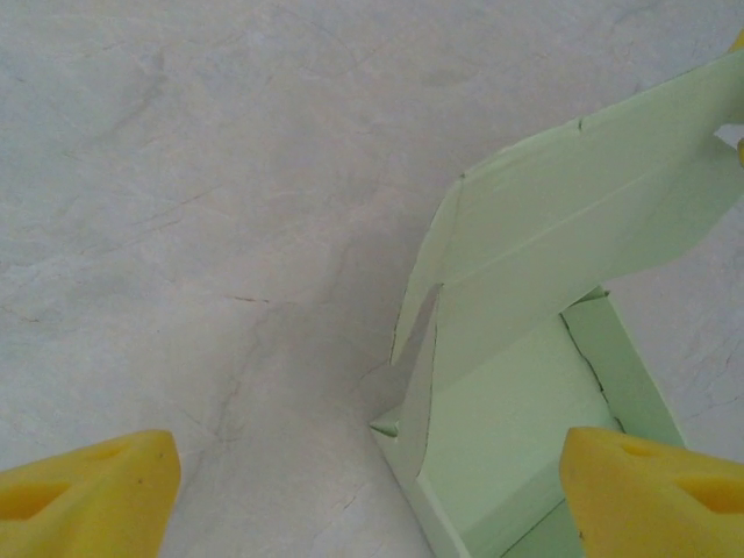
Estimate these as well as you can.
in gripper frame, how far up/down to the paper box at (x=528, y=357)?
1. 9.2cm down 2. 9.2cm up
1
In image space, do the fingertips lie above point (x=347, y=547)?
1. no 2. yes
2
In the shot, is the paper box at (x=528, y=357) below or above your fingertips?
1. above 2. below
1
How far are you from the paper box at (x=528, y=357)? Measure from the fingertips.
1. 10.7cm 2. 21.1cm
2
